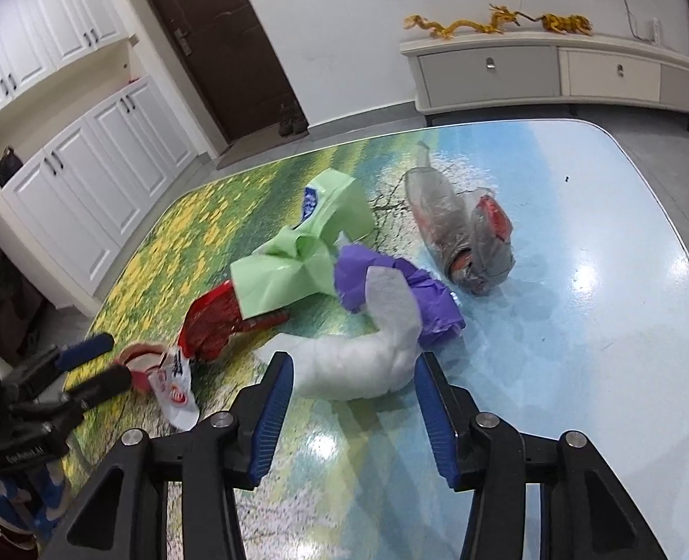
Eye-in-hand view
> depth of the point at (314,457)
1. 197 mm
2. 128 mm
2
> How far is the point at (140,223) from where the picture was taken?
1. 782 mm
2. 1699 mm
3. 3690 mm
2
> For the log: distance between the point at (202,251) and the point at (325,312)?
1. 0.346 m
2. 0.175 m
2
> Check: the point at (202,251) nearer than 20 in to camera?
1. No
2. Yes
2
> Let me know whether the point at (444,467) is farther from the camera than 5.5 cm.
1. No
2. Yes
2
